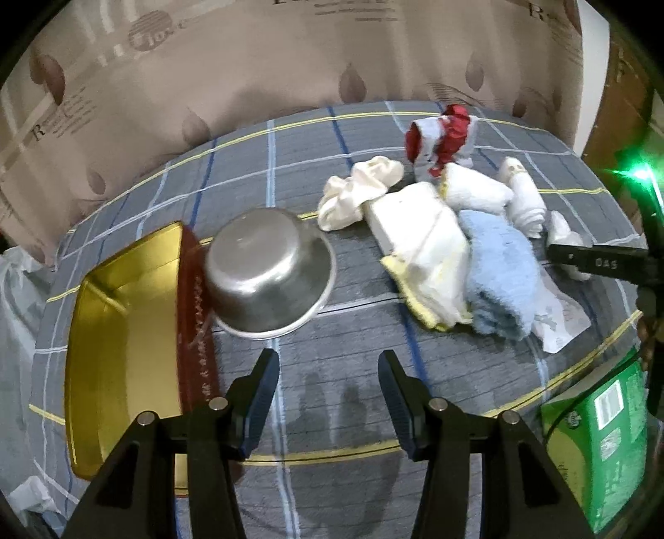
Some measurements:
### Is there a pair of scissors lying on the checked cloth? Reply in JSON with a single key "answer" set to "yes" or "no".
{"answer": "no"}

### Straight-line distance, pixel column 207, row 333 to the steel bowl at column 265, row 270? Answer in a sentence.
In the real scene, pixel column 207, row 333 and the steel bowl at column 265, row 270 are separated by 7.5 centimetres, point to point.

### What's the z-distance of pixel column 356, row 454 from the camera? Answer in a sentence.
Pixel column 356, row 454 is at a depth of 13.9 centimetres.

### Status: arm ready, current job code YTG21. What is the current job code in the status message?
YTG21

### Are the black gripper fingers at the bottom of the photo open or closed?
Open

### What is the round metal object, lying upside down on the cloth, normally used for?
Holding or mixing food

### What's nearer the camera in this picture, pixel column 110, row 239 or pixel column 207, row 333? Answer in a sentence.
Of pixel column 110, row 239 and pixel column 207, row 333, the camera is closer to pixel column 207, row 333.

